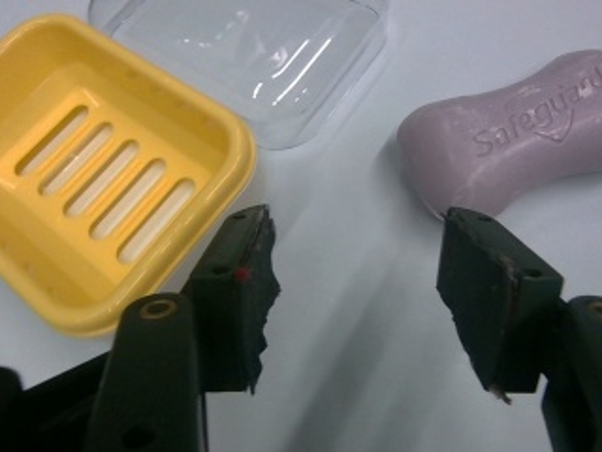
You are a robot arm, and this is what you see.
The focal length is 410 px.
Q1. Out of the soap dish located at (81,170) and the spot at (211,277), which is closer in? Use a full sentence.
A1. Between the soap dish located at (81,170) and the spot at (211,277), the one closer to the camera is the spot at (211,277).

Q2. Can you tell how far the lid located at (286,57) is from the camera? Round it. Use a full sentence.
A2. The range from the camera to the lid located at (286,57) is 20 cm.

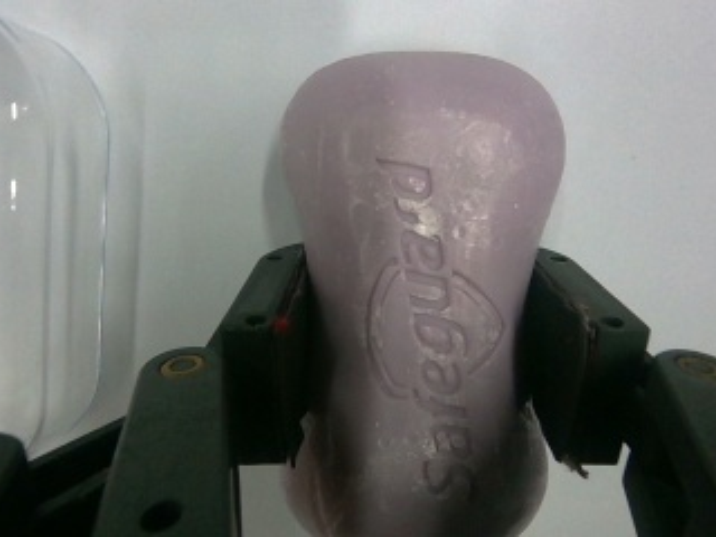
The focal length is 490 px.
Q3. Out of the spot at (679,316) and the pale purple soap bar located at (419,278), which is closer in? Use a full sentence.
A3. Between the spot at (679,316) and the pale purple soap bar located at (419,278), the one closer to the camera is the pale purple soap bar located at (419,278).

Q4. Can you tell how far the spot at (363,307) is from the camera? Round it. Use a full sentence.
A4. The range from the camera to the spot at (363,307) is 7 cm.

